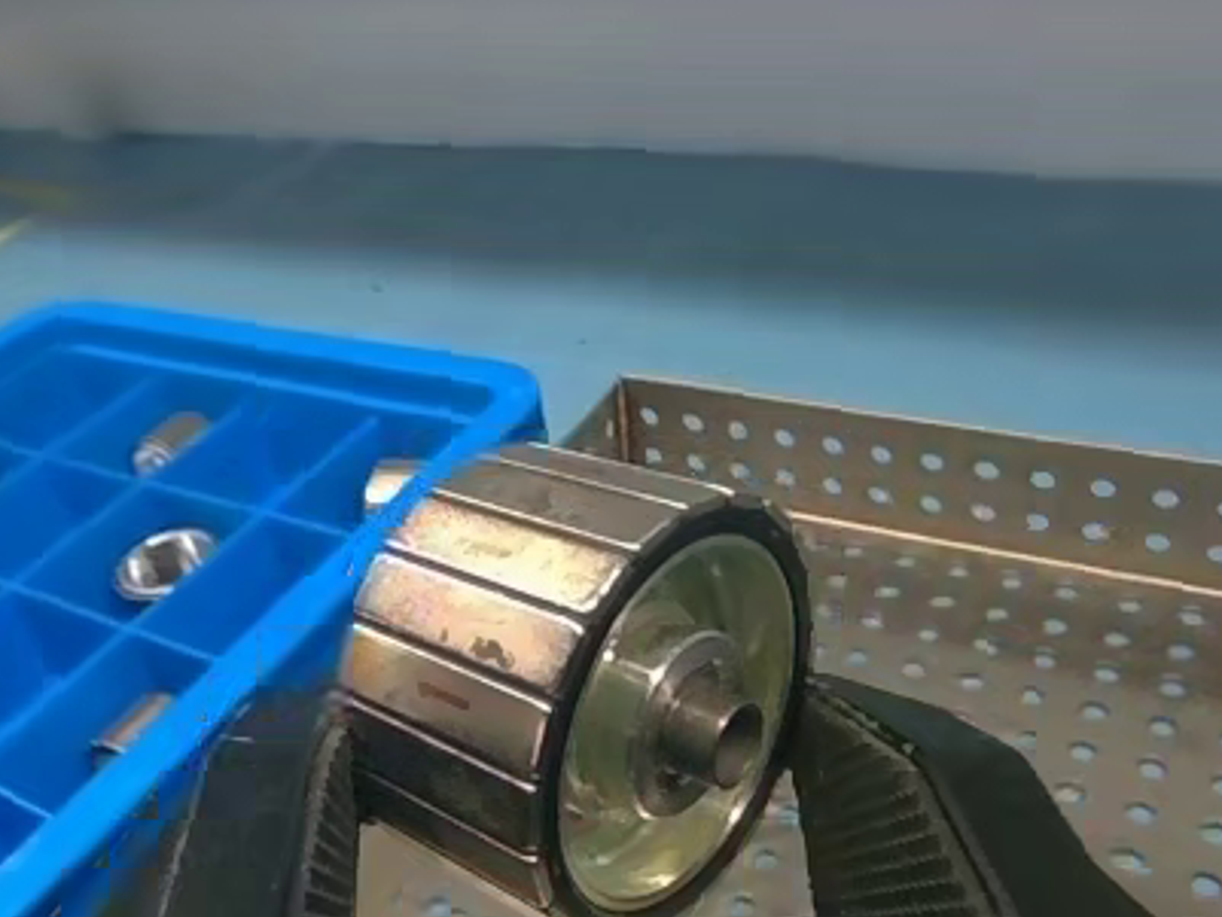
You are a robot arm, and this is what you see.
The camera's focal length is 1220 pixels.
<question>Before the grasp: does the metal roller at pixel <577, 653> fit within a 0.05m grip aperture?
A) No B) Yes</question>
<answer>B)</answer>
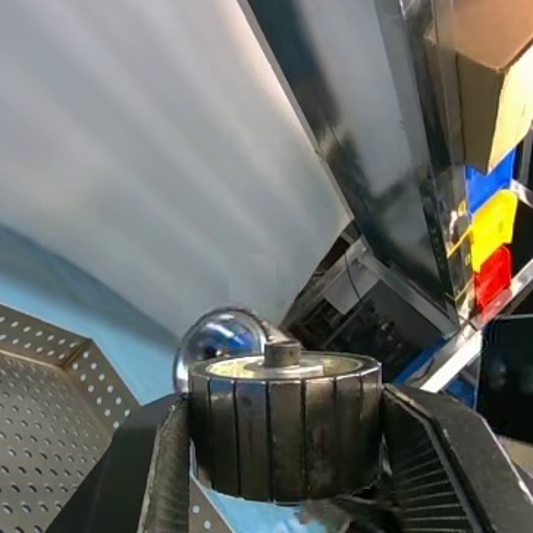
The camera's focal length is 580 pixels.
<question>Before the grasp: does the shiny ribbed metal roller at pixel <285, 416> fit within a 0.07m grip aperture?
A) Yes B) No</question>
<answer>A)</answer>
